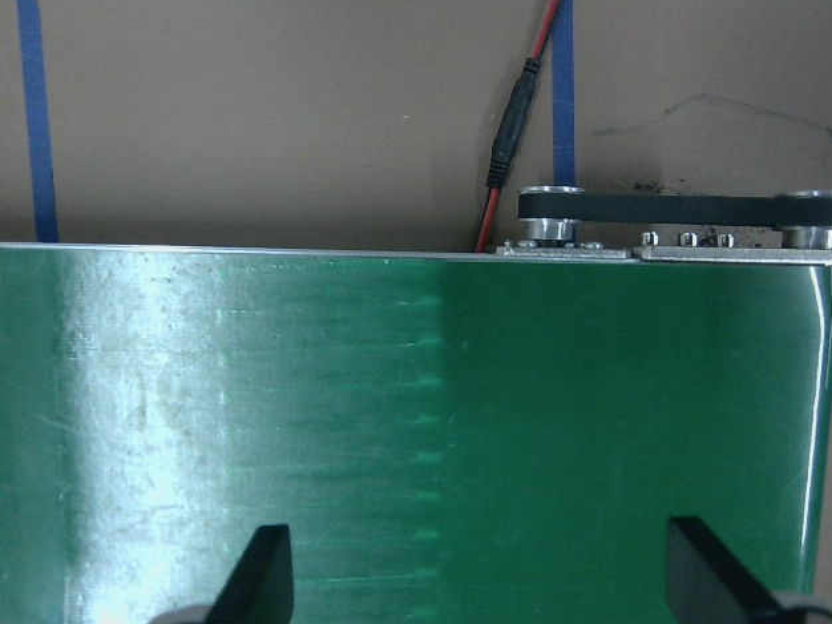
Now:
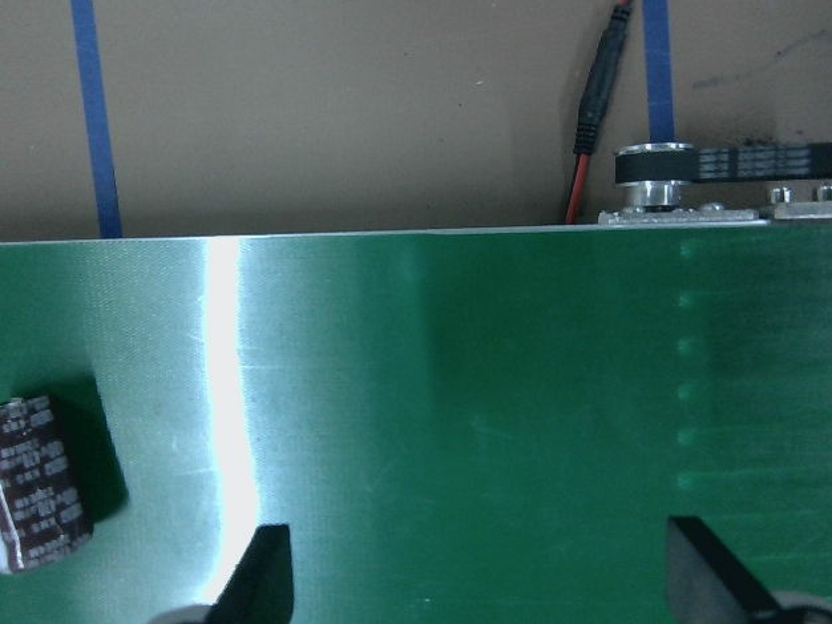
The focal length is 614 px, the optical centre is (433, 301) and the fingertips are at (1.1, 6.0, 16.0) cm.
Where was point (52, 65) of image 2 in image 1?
out of view
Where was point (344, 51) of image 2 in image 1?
[281, 78]
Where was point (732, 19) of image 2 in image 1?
[629, 78]
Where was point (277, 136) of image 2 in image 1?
[213, 152]
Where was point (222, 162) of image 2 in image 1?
[159, 173]
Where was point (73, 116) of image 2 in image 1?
[15, 119]
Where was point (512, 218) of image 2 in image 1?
[429, 241]
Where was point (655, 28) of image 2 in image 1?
[562, 81]
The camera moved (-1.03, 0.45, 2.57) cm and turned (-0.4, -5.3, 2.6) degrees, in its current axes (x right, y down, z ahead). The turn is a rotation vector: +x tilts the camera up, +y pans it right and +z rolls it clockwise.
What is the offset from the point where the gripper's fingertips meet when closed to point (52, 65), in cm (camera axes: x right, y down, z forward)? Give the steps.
Same point in image 1: out of view, so can't triangulate
Estimated depth ≈ 26.9 cm
Right of the camera = (x − centre x) × depth / focal length = (52 − 433) × 26.9 / 614 = -16.7 cm
Down from the camera = (y − centre y) × depth / focal length = (65 − 301) × 26.9 / 614 = -10.3 cm
From the fingertips = (right, down, depth) − fingertips = (-16.7, -10.3, 26.9) − (1.1, 6.0, 16.0) = (-17.8, -16.3, 10.9) cm
Between the fingers? no
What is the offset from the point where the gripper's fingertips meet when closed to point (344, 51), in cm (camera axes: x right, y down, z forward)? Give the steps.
Same point in image 1: (281, 78)
Lens distortion: small
Without the rotation = (281, 78) rotated by (0.4, 5.3, -2.6) degrees = (330, 83)
Parallax in y = 83 − 51 = 32 px
Pixels from centre = 83 − 301 = -218 px
Depth = (focal length × move down − pixels from centre × move ahead) / parallax = (614 × 0.45 − (-218) × 2.57) / 32 = (276.3 − (-560.26)) / 32 = 836.56 / 32 = 26.1 cm
Right of the camera = (x − centre x) × depth / focal length = (344 − 433) × 26.1 / 614 = -3.8 cm
Down from the camera = (y − centre y) × depth / focal length = (51 − 301) × 26.1 / 614 = -10.6 cm
From the fingertips = (right, down, depth) − fingertips = (-3.8, -10.6, 26.1) − (1.1, 6.0, 16.0) = (-4.9, -16.6, 10.1) cm
Between the fingers? no
